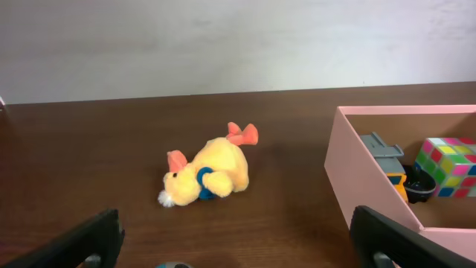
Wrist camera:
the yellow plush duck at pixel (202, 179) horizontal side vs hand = left
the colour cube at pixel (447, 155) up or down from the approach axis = down
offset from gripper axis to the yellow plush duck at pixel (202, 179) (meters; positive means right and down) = [-0.04, 0.11]
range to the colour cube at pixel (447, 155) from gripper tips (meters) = 0.33
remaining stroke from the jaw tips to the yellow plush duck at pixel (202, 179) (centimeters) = 17
